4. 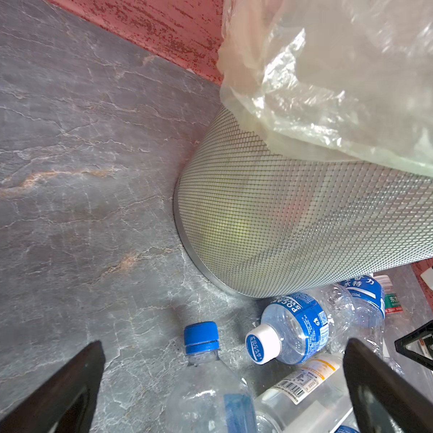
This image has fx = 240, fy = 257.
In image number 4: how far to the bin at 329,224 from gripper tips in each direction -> right by 0.076 meters, up by 0.005 meters and forward by 0.087 meters
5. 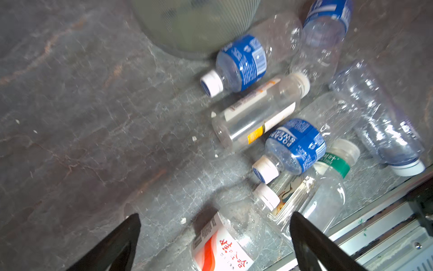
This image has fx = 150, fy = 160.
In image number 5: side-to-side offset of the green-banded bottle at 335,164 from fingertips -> right by 0.169 meters
